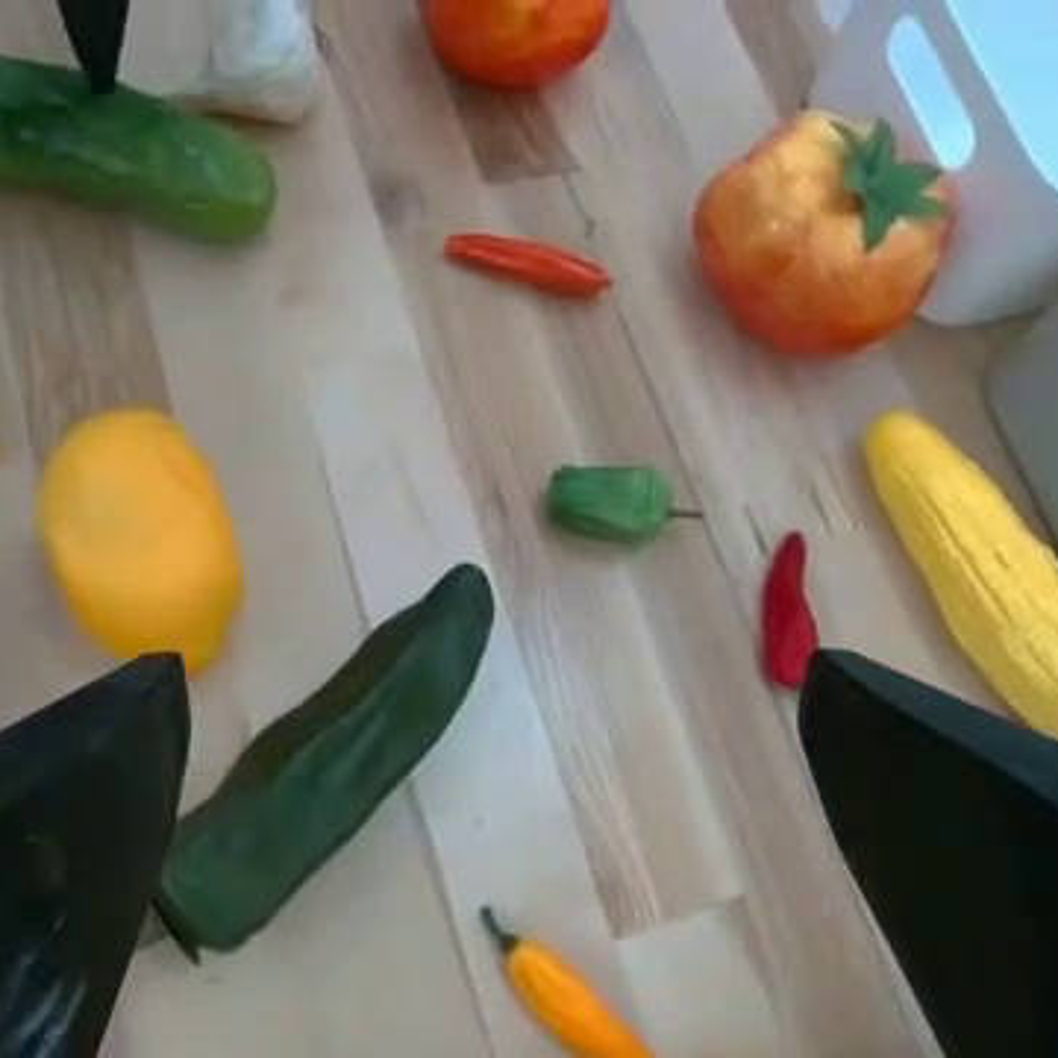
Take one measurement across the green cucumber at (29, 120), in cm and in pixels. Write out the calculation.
True size ≈ 4.0 cm
Endpoints: (12, 186), (43, 67)
Size in pixels = √((43 - 12)² + (186 - 67)²) = 123 px
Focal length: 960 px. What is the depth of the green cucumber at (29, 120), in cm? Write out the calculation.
Distance from the camera = focal length × true size / size in pixels = 960 × 4.0 / 123 = 31.2 cm
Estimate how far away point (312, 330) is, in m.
0.331
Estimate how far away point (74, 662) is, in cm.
28.6
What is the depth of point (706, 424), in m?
0.339
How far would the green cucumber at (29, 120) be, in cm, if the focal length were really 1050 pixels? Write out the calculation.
Distance from the camera = focal length × true size / size in pixels = 1050 × 4.0 / 123 = 34.1 cm
